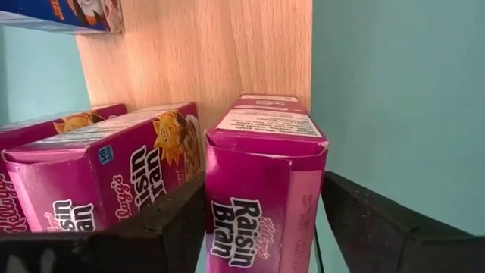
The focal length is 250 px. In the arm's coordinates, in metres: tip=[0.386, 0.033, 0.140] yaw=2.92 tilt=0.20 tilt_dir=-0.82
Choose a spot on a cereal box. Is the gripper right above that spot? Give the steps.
Cereal box: pixel (261, 186)
Where the gripper would land: (267, 182)
Gap right in the image ≈ 0.000 m
Gap up in the image ≈ 0.009 m
Image right, in the arm's axes = (cos(yaw), sin(yaw)) = (cos(2.92), sin(2.92)) = (-0.976, 0.220)
Image up, in the arm's axes = (-sin(yaw), cos(yaw)) = (-0.220, -0.976)
Move = gap right × image right + gap up × image up = 0.000 × (-0.976, 0.220) + 0.009 × (-0.220, -0.976) = (-0.002, -0.009) m
New position = tip + move = (0.386, 0.033) + (-0.002, -0.009) = (0.384, 0.024) m
Distance to move = √((-0.002)² + (-0.009)²) = 0.009 m
Lined up (within 0.02 m)? 0.009 < 0.02, so yes
